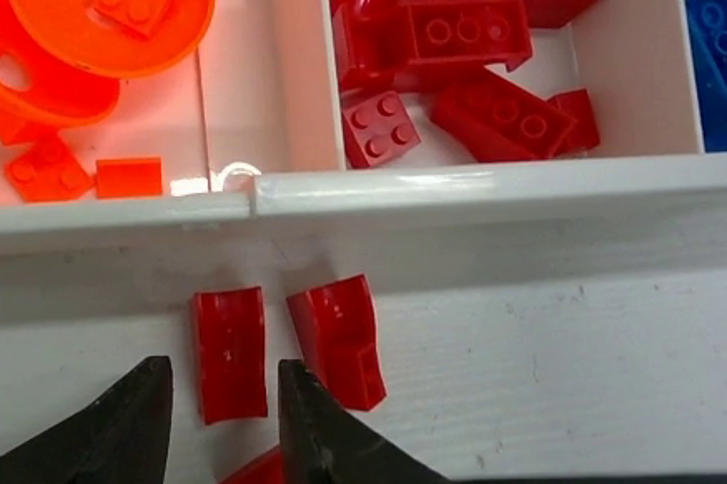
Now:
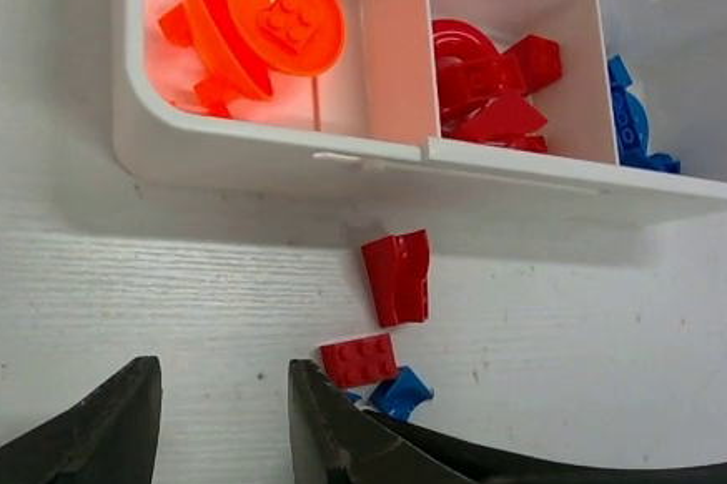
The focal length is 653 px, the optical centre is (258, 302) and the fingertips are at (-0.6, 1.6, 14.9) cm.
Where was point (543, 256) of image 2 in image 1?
[601, 269]
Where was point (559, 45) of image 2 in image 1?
out of view
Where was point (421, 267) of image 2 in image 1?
[363, 329]
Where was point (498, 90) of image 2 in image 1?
[473, 47]
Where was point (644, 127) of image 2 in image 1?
out of view
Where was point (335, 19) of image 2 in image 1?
out of view
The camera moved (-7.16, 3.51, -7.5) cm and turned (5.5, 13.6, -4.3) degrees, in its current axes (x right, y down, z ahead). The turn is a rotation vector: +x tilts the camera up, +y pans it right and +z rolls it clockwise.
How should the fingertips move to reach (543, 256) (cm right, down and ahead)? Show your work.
Match in image 1: (601, 269)
Lens distortion: small
Without the rotation = (601, 269) rotated by (-5.5, -13.6, 4.3) degrees = (422, 350)
Disparity in x = 422 − 543 = -121 px
Pixels from centre = 422 − 258 = 164 px
Depth = (focal length × move right − pixels from centre × move ahead) / disparity = (653 × (-7.16) − 164 × (-7.5)) / (-121) = (-4675.48 − (-1230)) / (-121) = -3445.48 / (-121) = 28.5 cm
Right of the camera = (x − centre x) × depth / focal length = (543 − 258) × 28.5 / 653 = 12.4 cm
Down from the camera = (y − centre y) × depth / focal length = (256 − 302) × 28.5 / 653 = -2.0 cm
From the fingertips = (right, down, depth) − fingertips = (12.4, -2.0, 28.5) − (-0.6, 1.6, 14.9) = (13.0, -3.6, 13.6) cm
Would the fingertips close on that exact spot? no
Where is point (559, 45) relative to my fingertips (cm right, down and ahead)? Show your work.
Match in image 1: out of view, so can't triangulate
Depth by eye ≈ 26.7 cm
Right of the camera ≈ 12.5 cm
Down from the camera ≈ -10.6 cm
From the fingertips = (right, down, depth) − fingertips = (12.5, -10.6, 26.7) − (-0.6, 1.6, 14.9) = (13.1, -12.2, 11.8) cm
Would the fingertips close on that exact spot? no
